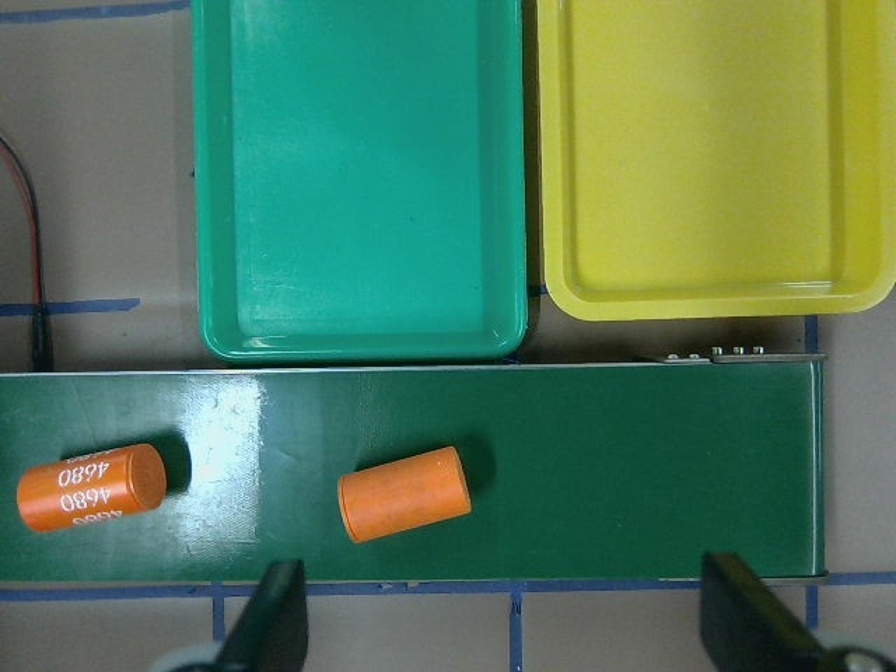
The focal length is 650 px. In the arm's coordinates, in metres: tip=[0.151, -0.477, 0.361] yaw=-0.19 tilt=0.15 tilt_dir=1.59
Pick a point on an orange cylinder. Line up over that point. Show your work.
Orange cylinder: at (109, 483)
Spot straight below the gripper: (483, 432)
Error right in the picture ≈ -0.250 m
Error up in the picture ≈ -0.027 m
Picture right, in the arm's axes = (cos(yaw), sin(yaw)) = (cos(-0.19), sin(-0.19)) = (0.982, -0.189)
Picture up, in the arm's axes = (-sin(yaw), cos(yaw)) = (0.189, 0.982)
Move = error right * picture right + error up * picture up = -0.250 * (0.982, -0.189) + (-0.027) * (0.189, 0.982) = (-0.251, 0.021) m
Target = tip + move = (0.151, -0.477) + (-0.251, 0.021) = (-0.100, -0.456) m
Distance to move = sqrt((-0.251)^2 + 0.021^2) = 0.252 m
Lined up before the move (within 0.02 m)? 0.252 >= 0.02, so no
